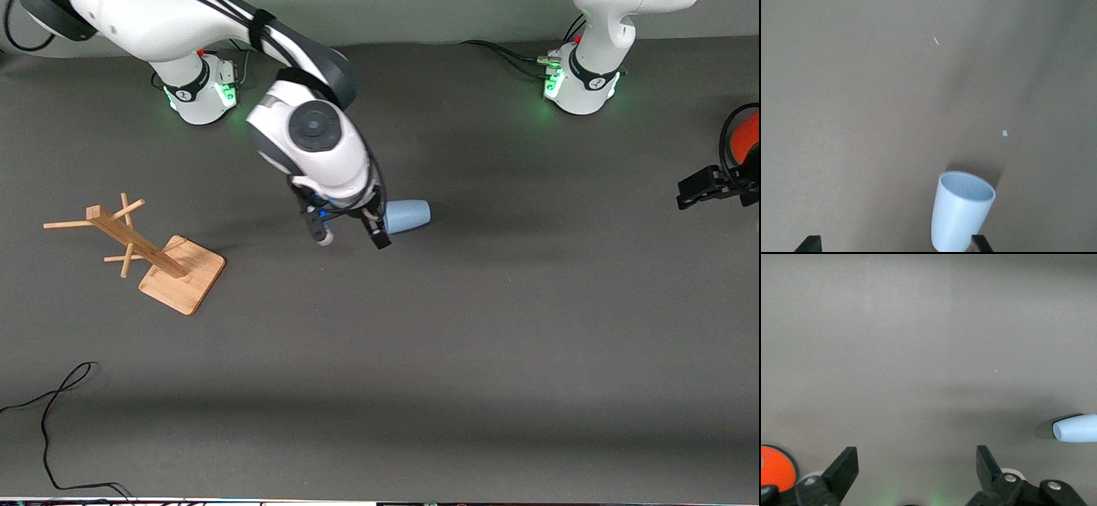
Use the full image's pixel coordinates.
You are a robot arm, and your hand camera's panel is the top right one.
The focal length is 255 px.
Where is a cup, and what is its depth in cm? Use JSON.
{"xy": [960, 212], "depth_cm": 31.2}
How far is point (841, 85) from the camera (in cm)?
34.9
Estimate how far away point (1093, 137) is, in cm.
36.8
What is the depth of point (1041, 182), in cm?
39.0
